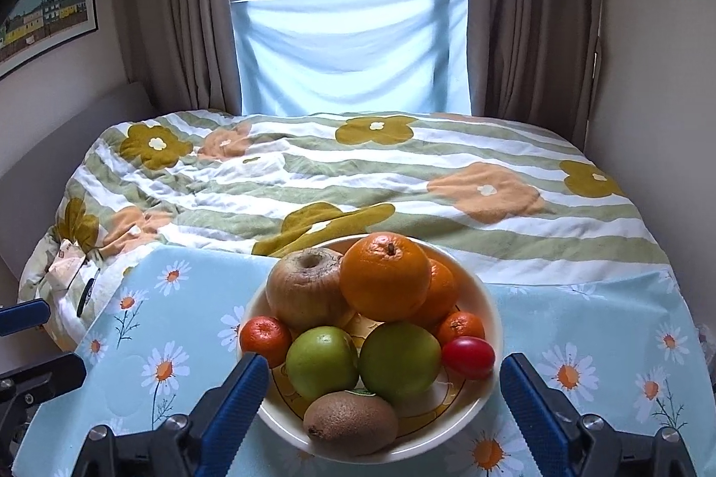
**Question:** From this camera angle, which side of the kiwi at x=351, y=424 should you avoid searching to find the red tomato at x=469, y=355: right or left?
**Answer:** left

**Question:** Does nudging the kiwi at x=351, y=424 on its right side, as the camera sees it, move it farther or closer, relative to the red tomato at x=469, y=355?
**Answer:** farther

